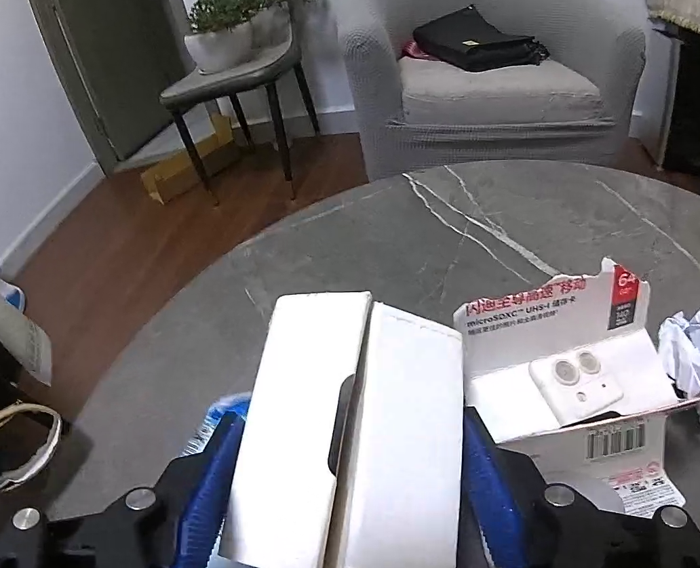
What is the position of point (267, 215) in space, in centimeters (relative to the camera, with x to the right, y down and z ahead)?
(-25.5, -21.3, 126.6)

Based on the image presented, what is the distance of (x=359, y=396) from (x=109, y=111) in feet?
8.08

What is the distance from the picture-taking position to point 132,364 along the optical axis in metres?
0.20

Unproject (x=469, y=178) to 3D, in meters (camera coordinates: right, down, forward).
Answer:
(0.078, -0.070, 0.260)

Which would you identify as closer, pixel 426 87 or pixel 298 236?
pixel 298 236

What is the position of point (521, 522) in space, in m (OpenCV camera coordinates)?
(0.034, 0.046, 0.067)

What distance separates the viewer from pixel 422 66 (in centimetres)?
97.8

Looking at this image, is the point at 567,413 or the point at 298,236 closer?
the point at 567,413

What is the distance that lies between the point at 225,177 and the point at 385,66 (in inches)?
37.32

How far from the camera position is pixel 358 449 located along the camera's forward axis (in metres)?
0.09

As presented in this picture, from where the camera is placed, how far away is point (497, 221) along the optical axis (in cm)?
22.5

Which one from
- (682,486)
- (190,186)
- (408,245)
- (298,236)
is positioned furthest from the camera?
(190,186)

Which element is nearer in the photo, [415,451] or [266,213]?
[415,451]

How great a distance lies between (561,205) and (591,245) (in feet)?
0.12

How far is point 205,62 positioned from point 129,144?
1282 mm

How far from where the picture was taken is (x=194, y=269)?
114.2 cm

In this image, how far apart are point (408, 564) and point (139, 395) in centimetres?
15.6

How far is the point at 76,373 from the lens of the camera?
0.94 meters

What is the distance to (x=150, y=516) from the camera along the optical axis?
0.07 meters

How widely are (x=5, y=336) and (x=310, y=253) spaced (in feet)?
1.75

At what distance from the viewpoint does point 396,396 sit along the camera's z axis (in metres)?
0.10

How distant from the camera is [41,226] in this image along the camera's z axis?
161.8 centimetres

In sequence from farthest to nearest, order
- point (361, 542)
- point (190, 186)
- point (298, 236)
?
point (190, 186)
point (298, 236)
point (361, 542)
